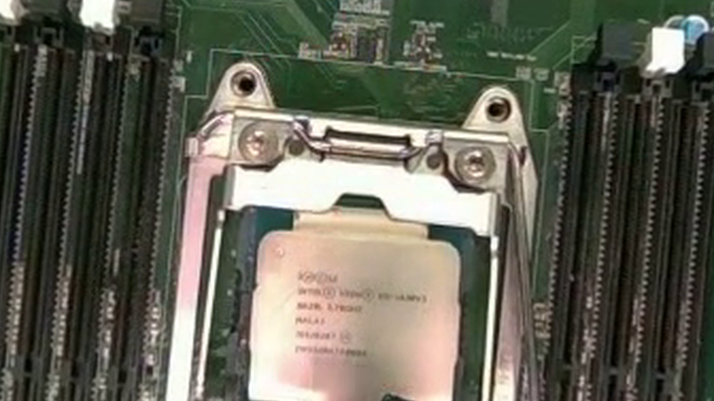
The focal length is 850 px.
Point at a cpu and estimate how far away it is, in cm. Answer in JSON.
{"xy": [358, 321], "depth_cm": 17.8}
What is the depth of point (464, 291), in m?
0.179
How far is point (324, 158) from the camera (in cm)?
18.0
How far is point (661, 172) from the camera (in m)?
0.182
